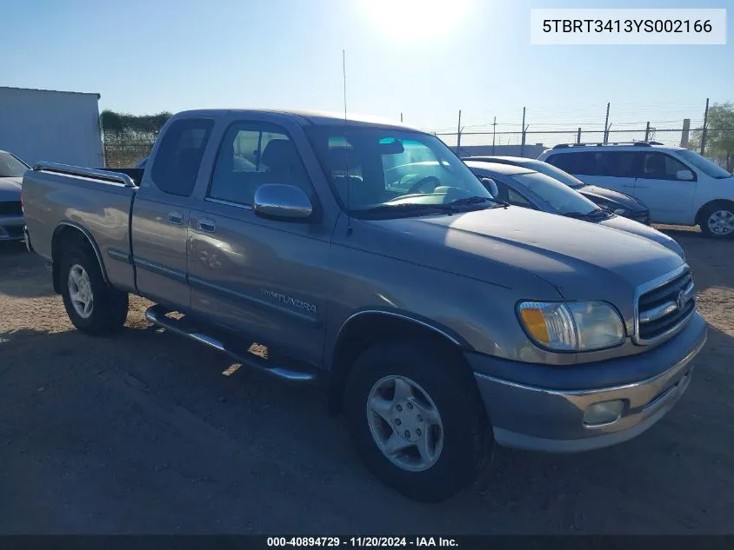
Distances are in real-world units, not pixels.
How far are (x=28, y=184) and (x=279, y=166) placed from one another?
11.2ft

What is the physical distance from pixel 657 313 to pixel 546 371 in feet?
2.47

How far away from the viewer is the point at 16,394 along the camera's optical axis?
4279 mm

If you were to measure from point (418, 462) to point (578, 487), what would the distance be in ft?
3.11

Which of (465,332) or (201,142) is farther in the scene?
(201,142)

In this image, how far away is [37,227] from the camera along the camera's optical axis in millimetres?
5787

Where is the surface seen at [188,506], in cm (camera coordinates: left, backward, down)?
(92, -304, 119)

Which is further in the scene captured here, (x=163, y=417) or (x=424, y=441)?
(x=163, y=417)

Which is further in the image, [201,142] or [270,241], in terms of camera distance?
[201,142]

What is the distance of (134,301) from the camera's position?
269 inches

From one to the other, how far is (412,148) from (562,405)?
2.31m

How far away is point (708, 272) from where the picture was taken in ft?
28.7

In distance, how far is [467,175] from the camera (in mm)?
4426

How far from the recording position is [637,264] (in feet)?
9.71

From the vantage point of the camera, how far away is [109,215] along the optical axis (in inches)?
191

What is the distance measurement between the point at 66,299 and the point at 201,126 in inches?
96.7

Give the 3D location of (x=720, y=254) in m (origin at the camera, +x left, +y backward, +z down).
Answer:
(-6.11, -10.25, -0.36)

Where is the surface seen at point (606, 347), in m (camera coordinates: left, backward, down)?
(-1.07, -2.66, 0.32)

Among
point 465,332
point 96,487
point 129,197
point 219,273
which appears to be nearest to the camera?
point 465,332

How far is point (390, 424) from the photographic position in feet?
10.2

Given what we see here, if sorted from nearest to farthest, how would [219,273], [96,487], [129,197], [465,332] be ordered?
[465,332] → [96,487] → [219,273] → [129,197]

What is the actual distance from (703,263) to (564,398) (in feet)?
27.0

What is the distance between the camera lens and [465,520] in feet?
9.72
